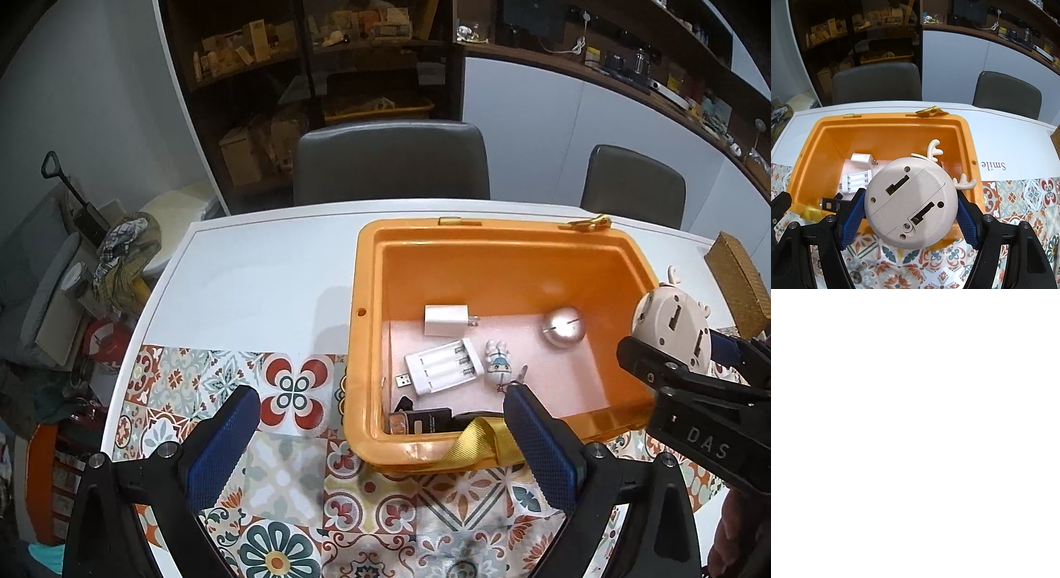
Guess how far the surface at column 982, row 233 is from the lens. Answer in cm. That's 6.3 centimetres.
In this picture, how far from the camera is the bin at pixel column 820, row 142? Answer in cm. Around 23.1 centimetres.
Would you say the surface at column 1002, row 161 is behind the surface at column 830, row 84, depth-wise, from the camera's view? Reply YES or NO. NO
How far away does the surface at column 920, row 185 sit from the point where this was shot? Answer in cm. It's 9.1 centimetres away.
